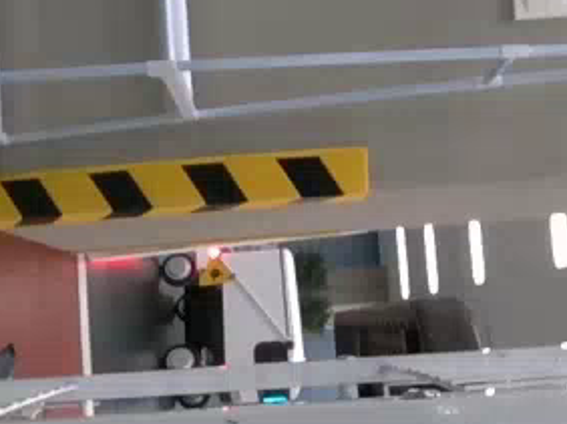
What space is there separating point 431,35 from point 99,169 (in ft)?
2.302

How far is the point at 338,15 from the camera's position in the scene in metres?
1.613

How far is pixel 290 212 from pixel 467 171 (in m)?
0.409

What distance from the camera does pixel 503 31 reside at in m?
1.593

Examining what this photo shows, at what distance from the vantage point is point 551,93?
5.145ft

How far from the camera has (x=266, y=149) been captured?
1.575 metres

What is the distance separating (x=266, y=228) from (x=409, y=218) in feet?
1.146

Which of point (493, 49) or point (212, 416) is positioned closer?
point (212, 416)

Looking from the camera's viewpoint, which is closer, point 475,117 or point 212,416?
point 212,416

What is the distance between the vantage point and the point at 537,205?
1.980 meters

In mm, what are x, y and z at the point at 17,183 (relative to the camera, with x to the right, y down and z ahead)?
(-550, -59, 1588)

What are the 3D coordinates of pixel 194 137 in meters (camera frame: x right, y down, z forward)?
(-0.181, -0.147, 1.586)

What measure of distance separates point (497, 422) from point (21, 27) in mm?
1586

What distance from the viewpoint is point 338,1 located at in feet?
5.308

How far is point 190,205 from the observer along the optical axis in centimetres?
157.1

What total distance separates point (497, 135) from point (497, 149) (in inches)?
1.06

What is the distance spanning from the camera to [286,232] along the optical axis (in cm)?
204.8

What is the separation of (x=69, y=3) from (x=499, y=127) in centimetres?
90.0

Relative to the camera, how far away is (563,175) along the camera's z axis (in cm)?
158.8

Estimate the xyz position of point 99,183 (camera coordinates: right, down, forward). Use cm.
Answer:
(-37.4, -5.7, 158.1)
